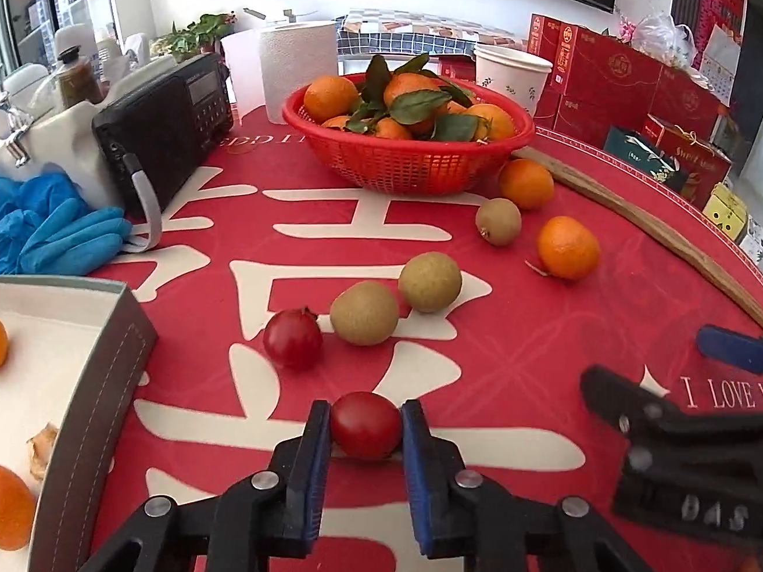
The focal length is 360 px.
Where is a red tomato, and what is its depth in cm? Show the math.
Location: (365, 420)
Edge pixels: (366, 392), (366, 459)
Apparent size = 459 - 392 = 67 px
Physical size ≈ 2.2 cm
Depth = focal length × physical size / apparent size = 360 × 2.2 / 67 = 11.8 cm
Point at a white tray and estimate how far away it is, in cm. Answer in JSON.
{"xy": [81, 337], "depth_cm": 14.8}
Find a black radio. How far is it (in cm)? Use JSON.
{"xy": [174, 119], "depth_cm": 20.1}
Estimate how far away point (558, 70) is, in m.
0.914
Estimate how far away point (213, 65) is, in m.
0.230
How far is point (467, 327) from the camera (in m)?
0.155
